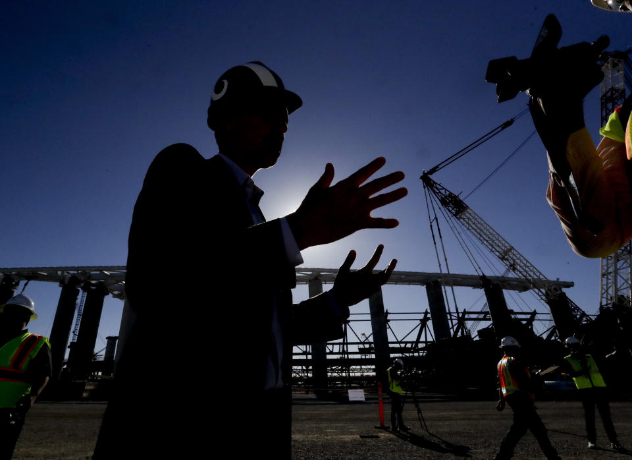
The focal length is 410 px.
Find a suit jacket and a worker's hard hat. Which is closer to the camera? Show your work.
Suit jacket: pixel (200, 307), depth ~ 98.7 cm
Worker's hard hat: pixel (248, 90), depth ~ 146.6 cm
Compare the depths: 98.7 < 146.6
Closer: suit jacket
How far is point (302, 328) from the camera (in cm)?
158.9
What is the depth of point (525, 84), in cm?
120.5
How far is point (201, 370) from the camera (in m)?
0.98
